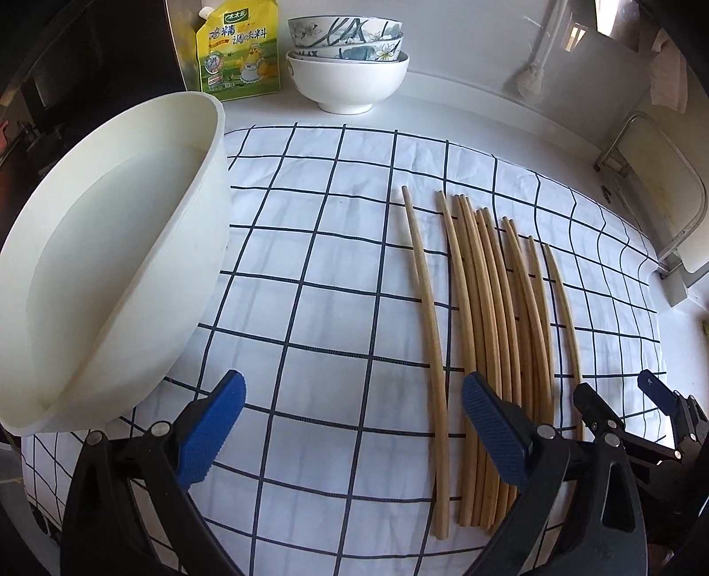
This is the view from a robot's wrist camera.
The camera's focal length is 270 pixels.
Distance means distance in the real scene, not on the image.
est. distance the spot at pixel x=326, y=350 to the spot at pixel x=419, y=125 - 27.6 centimeters
the spot at pixel x=326, y=350 z distance from camera - 14.8 centimeters
depth at the spot at pixel x=419, y=125 - 26.7 centimeters
camera range to the spot at pixel x=512, y=414 - 7.5 centimeters
